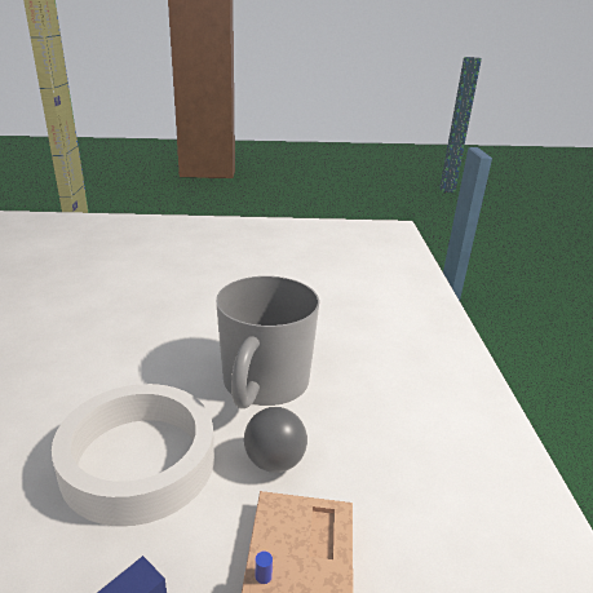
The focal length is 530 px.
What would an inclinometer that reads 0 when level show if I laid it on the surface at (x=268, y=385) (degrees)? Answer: 87 deg
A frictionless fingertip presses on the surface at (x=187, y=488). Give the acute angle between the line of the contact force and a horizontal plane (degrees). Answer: 0 deg
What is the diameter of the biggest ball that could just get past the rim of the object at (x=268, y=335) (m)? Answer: 0.072 metres
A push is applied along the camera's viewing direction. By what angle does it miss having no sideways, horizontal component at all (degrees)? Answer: 61 deg
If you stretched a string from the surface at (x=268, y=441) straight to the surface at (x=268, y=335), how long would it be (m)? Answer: 0.073 metres
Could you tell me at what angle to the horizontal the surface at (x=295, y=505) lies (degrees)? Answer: 0 deg
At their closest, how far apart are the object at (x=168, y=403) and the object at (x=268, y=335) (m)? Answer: 0.017 metres
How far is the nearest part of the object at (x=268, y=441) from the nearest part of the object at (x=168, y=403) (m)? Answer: 0.019 metres
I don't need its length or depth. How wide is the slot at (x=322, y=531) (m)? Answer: 0.012 metres
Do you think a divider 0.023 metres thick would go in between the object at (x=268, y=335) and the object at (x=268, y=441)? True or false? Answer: false
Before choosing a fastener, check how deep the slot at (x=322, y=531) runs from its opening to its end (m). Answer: 0.004 metres
